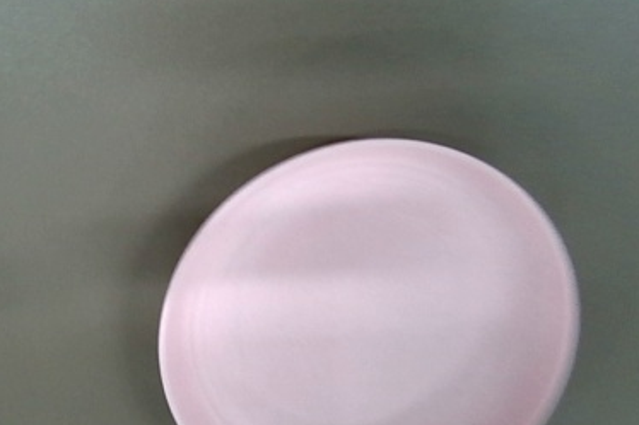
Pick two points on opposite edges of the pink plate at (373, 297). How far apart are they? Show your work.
True size ~ 20.1 cm
Opposite edges: (170, 402), (565, 254)
Size in the image = sqrt((565 - 170)**2 + (402 - 254)**2) = 422 px
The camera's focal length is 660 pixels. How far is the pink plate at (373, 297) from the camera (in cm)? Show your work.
Distance = focal length * true size / size in the image = 660 * 20.1 / 422 = 31.4 cm
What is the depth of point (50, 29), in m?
0.28
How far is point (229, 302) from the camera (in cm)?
32.2
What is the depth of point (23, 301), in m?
0.32
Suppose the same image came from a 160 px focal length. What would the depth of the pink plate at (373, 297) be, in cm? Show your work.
Distance = focal length * true size / size in the image = 160 * 20.1 / 422 = 7.6 cm
